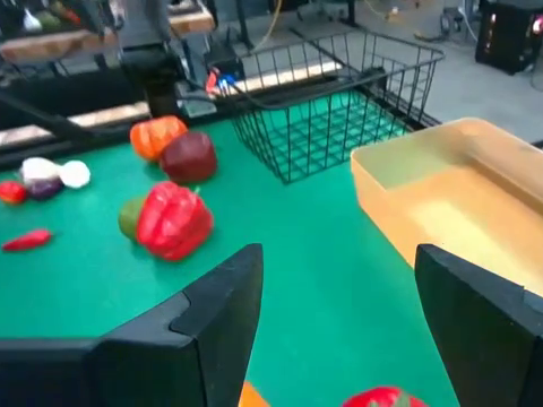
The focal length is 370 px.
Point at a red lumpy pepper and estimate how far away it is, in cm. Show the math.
Pixel: (171, 221)
Endpoints: (157, 256), (190, 190)
Span in pixels = sqrt((190 - 157)**2 + (256 - 190)**2) = 74 px
Actual span ~ 7.5 cm
Depth = focal length * actual span / span in pixels = 370 * 7.5 / 74 = 37.5 cm
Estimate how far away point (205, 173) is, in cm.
50.6
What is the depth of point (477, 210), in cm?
42.2
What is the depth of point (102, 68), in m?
1.441
